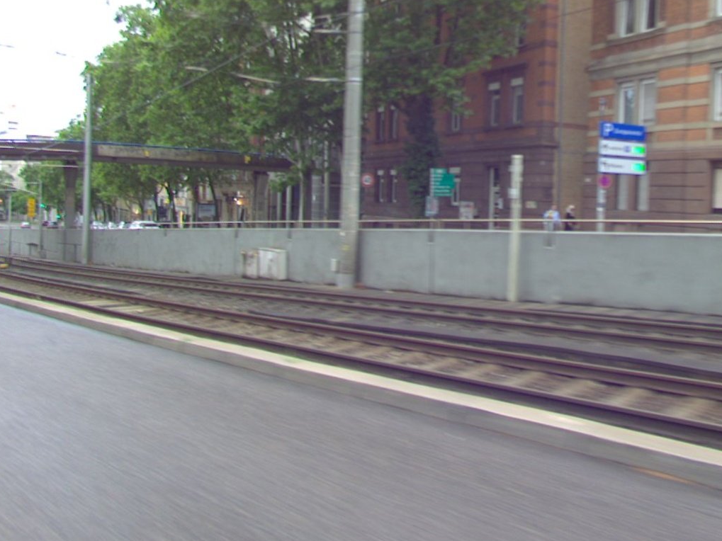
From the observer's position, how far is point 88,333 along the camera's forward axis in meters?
11.4

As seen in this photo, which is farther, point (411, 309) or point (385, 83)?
point (385, 83)

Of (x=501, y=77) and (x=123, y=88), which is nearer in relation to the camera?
(x=501, y=77)

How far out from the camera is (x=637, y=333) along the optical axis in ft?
33.4

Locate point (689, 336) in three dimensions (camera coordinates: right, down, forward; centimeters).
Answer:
(467, 94, 959)

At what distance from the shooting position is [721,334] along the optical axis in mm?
9305

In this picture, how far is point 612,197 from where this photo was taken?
2559 cm

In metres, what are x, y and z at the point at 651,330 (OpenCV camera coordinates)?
(4.36, 0.90, 10.19)

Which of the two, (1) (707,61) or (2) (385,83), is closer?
(1) (707,61)

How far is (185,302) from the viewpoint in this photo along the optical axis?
16.7 metres

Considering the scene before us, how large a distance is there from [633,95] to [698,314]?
15.6m

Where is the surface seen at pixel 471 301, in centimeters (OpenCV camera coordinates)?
(242, 67, 1531)

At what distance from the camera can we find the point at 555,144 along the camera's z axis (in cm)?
2964

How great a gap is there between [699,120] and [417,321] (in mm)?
15488

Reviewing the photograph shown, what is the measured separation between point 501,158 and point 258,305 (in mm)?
19262

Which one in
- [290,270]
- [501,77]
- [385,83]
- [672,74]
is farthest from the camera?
[501,77]

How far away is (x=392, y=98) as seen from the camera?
26.1 meters

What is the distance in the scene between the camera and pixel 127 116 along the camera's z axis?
207ft

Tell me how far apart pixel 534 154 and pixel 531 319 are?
1944 centimetres

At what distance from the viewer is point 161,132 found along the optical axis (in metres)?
57.7

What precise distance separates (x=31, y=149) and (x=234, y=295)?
3020 cm

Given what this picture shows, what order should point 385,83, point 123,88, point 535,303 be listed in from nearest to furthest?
1. point 535,303
2. point 385,83
3. point 123,88

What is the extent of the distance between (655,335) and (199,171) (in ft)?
138
